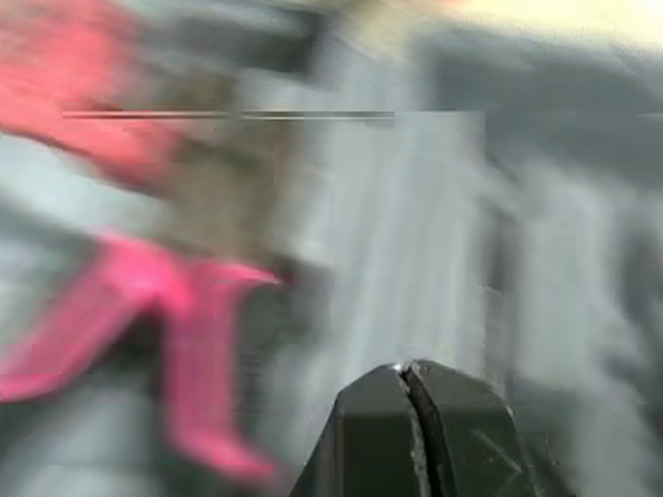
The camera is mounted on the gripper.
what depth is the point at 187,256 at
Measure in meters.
0.139 meters

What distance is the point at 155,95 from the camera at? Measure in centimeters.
17.8 centimeters

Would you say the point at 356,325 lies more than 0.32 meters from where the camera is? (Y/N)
N

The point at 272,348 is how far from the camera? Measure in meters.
0.126 meters

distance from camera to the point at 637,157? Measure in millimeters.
185 millimeters

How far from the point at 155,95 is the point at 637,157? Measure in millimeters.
118 millimeters

